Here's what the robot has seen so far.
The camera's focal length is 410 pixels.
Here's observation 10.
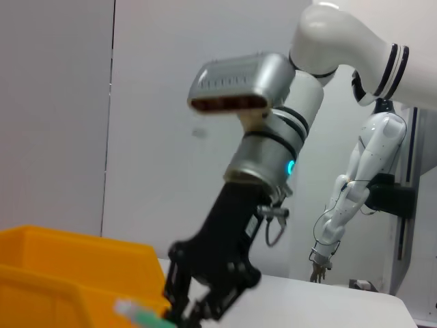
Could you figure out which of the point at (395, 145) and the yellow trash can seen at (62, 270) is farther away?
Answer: point at (395, 145)
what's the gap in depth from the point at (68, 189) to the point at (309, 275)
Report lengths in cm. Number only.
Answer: 186
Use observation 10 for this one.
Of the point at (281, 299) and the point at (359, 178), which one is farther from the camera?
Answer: point at (359, 178)
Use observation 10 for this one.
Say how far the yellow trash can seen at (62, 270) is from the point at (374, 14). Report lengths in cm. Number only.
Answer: 244
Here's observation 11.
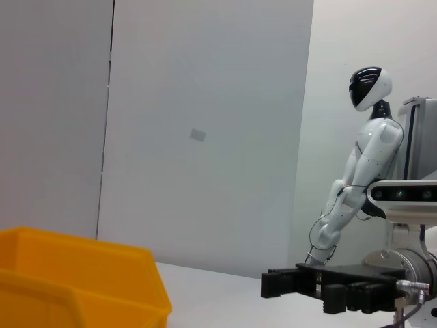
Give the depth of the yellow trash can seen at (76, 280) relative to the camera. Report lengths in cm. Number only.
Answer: 50
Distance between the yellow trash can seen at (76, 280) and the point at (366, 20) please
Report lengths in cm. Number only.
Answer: 243
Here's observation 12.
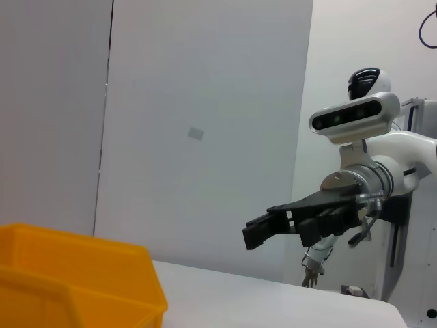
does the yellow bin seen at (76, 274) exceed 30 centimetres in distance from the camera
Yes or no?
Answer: Yes.
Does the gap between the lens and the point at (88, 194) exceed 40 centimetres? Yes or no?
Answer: Yes.
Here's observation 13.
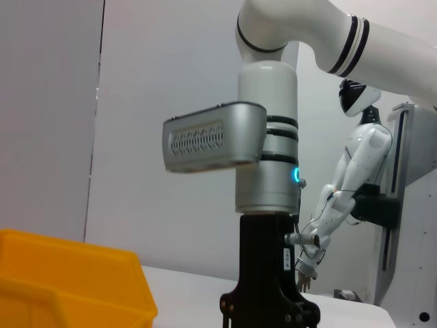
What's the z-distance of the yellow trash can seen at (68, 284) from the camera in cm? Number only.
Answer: 50
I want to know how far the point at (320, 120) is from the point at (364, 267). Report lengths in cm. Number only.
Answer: 91
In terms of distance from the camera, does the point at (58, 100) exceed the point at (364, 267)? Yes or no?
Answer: No.
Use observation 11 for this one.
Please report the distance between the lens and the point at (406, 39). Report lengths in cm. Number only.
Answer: 243
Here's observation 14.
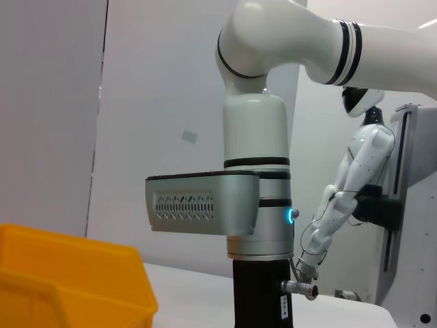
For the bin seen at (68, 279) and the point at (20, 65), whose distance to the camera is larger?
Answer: point at (20, 65)
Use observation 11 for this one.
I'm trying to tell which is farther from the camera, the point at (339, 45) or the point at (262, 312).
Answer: point at (339, 45)
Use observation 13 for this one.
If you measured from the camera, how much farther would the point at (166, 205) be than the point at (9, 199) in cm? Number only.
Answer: 22
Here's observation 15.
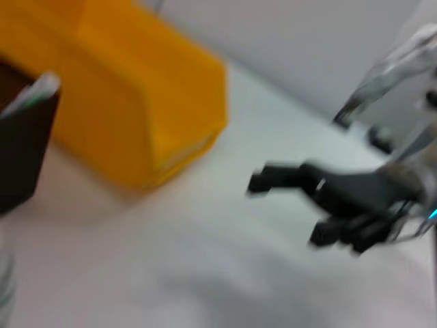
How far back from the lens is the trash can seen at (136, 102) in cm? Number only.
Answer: 35
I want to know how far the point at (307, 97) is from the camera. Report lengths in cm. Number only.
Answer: 81
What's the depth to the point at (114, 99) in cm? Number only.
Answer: 36
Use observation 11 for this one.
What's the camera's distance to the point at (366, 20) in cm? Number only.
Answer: 246
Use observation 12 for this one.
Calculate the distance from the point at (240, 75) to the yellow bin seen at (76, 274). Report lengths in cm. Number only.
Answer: 50
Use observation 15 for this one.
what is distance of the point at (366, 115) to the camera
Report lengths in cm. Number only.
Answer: 247
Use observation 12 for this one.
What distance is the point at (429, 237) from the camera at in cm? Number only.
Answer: 192
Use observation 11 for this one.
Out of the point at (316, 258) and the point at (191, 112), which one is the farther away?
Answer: point at (316, 258)
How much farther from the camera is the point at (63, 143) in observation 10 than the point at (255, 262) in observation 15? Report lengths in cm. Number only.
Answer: 32
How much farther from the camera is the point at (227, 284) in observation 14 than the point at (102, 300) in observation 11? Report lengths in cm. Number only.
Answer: 29
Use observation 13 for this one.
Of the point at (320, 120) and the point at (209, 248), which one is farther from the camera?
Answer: point at (320, 120)
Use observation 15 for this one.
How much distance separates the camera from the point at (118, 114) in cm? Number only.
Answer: 37
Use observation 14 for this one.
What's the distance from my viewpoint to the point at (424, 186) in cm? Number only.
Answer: 191
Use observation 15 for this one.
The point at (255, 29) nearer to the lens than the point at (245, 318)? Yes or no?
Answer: No.
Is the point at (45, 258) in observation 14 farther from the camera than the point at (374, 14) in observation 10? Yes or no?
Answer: No.
